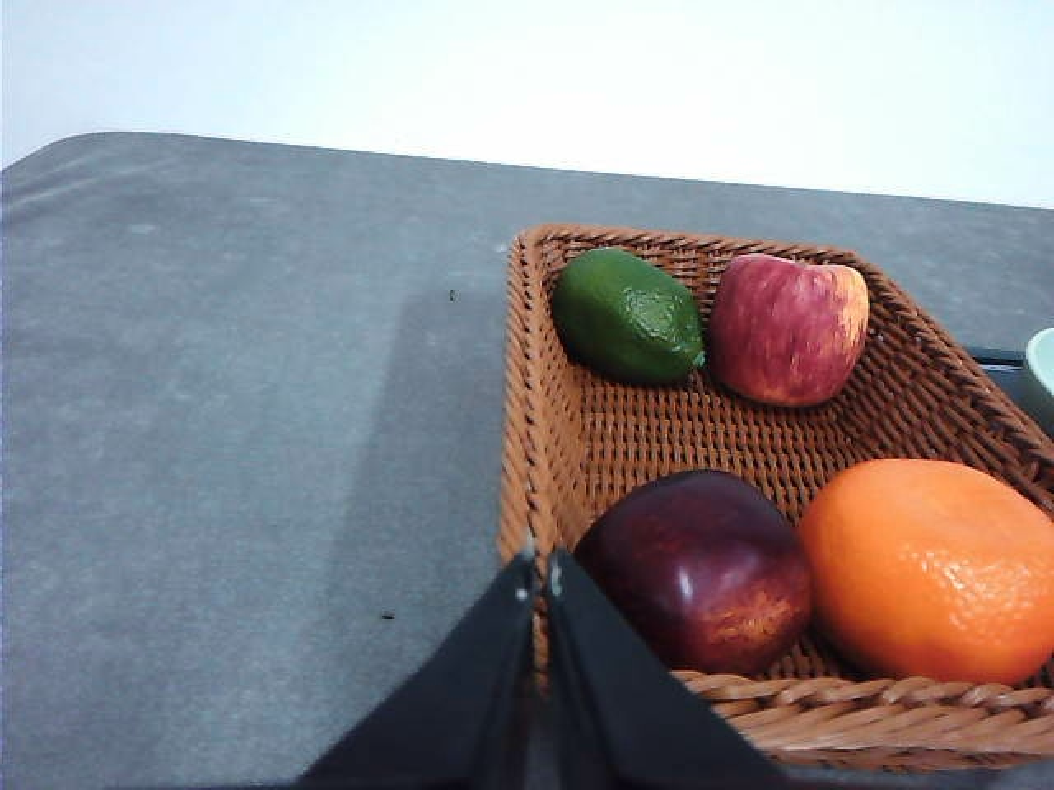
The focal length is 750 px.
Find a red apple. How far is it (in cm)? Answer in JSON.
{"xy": [788, 320], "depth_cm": 33.0}
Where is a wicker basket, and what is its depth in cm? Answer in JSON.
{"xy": [587, 436], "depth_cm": 33.3}
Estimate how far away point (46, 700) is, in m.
0.219
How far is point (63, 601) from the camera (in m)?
0.249
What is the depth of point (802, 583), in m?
0.210
